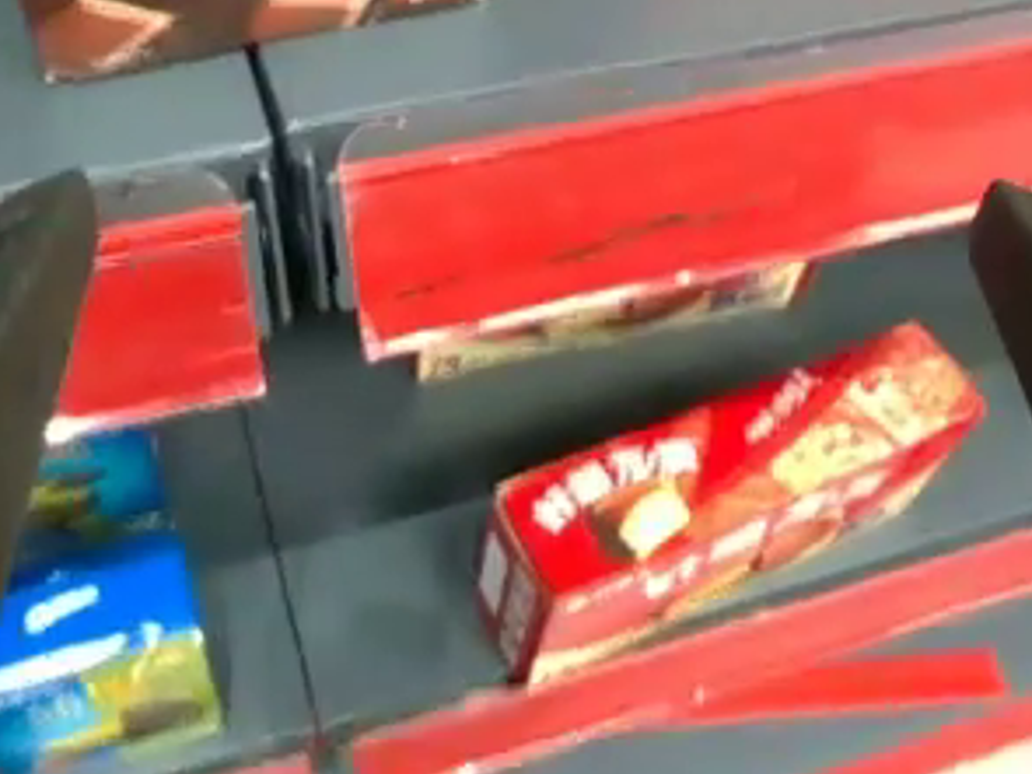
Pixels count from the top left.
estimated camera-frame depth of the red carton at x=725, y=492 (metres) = 0.39
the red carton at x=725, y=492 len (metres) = 0.20
